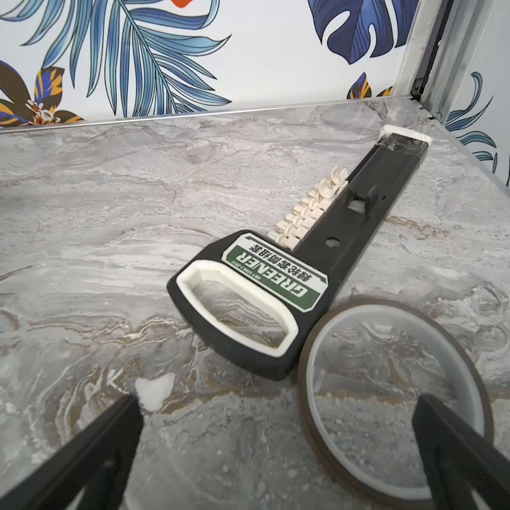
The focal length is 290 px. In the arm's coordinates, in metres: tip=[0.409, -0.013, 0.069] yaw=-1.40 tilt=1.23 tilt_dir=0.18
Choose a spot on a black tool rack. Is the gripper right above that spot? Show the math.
Black tool rack: pixel (282, 286)
Spot straight below the gripper: (285, 454)
Gap right in the image ≈ -0.002 m
Gap up in the image ≈ 0.081 m
Image right, in the arm's axes = (cos(yaw), sin(yaw)) = (cos(-1.40), sin(-1.40)) = (0.170, -0.985)
Image up, in the arm's axes = (-sin(yaw), cos(yaw)) = (0.985, 0.170)
Move = gap right × image right + gap up × image up = -0.002 × (0.170, -0.985) + 0.081 × (0.985, 0.170) = (0.079, 0.016) m
Goal = tip + move = (0.409, -0.013) + (0.079, 0.016) = (0.488, 0.003) m
Length of the move = √(0.079² + 0.016²) = 0.081 m
Lined up (within 0.02 m)? 0.081 ≥ 0.02, so no
